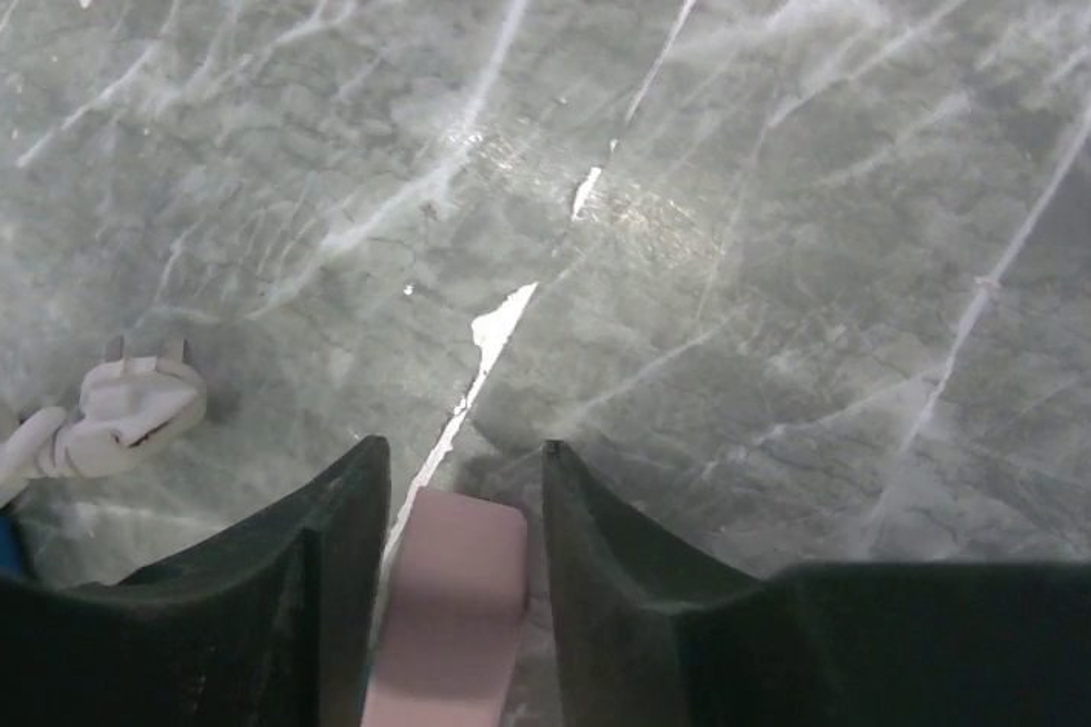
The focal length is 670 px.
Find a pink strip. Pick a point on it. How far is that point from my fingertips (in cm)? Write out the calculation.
Where the fingertips would meet: pixel (463, 450), depth: about 14.9 cm
Pink strip: pixel (456, 596), depth: about 13.2 cm
Forward = object depth - fingertip depth = 13.2 - 14.9 = -1.7 cm
Right of the fingertips: about -0.1 cm
Down from the fingertips: about 2.7 cm
Distance = sqrt(forward^2 + right^2 + down^2) = sqrt((-1.7)^2 + (-0.1)^2 + 2.7^2) = 3.2 cm
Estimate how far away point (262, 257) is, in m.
0.192
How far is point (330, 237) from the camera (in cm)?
18.0
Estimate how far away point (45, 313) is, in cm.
24.3
